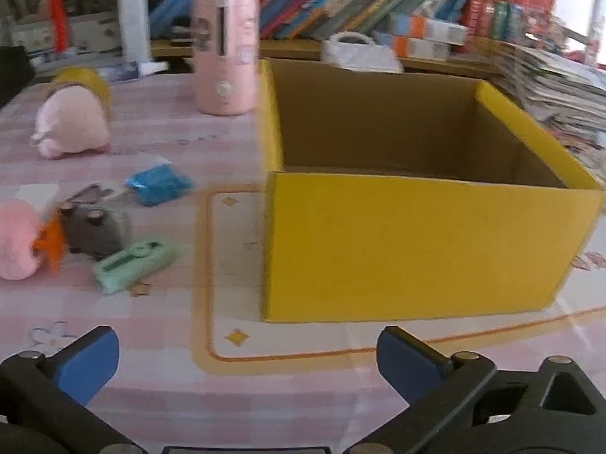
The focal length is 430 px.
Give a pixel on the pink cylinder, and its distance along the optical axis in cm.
(225, 51), 49.7 cm

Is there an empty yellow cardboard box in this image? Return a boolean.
True

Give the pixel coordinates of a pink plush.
(1, 239)

